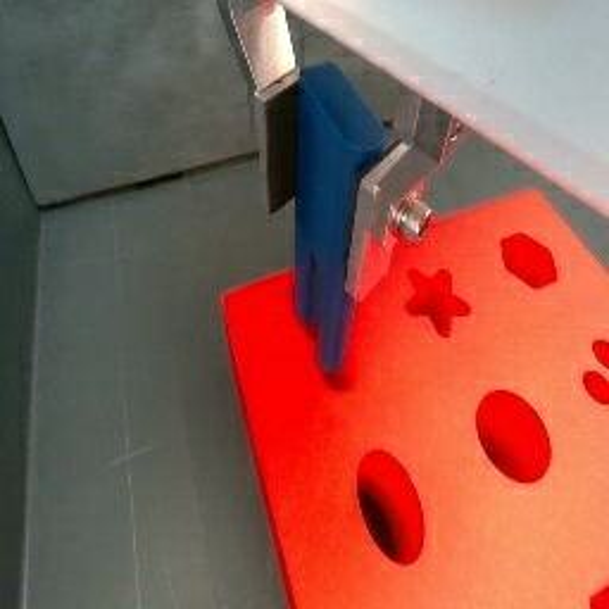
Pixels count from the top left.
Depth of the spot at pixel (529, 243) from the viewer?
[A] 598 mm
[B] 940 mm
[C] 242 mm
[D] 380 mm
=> [C]
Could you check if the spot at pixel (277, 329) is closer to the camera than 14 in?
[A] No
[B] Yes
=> [B]
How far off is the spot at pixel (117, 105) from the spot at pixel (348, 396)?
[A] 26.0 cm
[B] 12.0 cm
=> [A]
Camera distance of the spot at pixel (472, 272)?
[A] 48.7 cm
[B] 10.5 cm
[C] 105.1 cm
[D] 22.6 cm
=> [D]
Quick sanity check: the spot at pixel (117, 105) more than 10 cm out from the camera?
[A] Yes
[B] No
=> [A]
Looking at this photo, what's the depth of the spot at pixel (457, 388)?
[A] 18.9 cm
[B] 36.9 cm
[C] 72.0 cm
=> [A]
